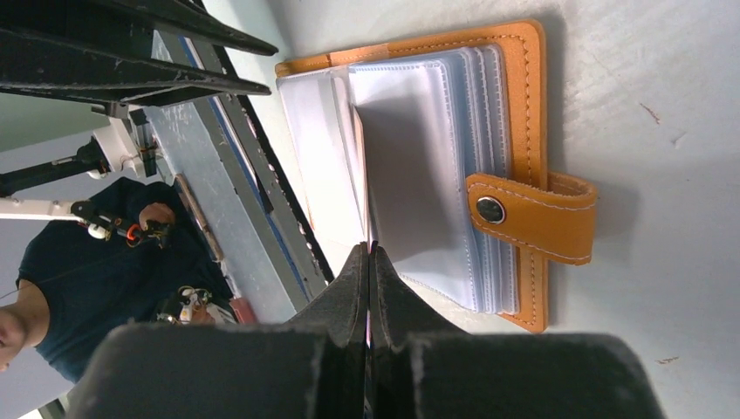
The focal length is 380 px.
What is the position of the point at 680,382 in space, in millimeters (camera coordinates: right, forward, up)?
(87, 105, -49)

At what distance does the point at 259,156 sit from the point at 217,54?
81 mm

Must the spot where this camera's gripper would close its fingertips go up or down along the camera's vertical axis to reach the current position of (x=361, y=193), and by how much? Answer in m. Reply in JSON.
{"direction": "up", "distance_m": 0.024}

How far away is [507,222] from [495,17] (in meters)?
0.058

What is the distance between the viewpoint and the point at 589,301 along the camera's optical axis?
117 millimetres

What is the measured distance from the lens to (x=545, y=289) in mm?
124

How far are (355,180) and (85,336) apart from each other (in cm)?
111.6

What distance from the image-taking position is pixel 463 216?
0.402 ft

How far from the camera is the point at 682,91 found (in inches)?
3.09

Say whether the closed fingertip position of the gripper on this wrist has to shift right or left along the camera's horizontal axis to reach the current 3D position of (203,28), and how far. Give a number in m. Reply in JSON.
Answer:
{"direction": "left", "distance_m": 0.079}

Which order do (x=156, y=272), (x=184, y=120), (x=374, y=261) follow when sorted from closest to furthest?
(x=374, y=261) → (x=184, y=120) → (x=156, y=272)

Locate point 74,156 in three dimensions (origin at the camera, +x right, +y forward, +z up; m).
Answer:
(-0.713, 0.888, 0.127)

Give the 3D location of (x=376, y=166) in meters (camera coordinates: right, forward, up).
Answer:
(0.001, 0.148, 0.017)

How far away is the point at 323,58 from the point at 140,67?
84 mm

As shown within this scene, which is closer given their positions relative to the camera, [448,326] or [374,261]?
[448,326]

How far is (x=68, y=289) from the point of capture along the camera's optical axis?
92.7 centimetres

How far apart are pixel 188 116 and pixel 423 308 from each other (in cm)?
41.9

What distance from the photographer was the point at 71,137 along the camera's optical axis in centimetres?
164.9

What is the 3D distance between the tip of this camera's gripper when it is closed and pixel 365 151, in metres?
0.040

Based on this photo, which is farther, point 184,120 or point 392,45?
point 184,120

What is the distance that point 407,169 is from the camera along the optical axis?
134mm

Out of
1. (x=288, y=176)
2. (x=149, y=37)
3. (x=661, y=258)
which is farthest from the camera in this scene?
(x=288, y=176)

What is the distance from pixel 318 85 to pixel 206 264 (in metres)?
1.106

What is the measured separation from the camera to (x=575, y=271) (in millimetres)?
117

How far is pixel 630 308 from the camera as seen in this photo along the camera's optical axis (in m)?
0.107

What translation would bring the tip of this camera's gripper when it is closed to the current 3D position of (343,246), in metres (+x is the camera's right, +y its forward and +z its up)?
(-0.018, 0.095, -0.007)
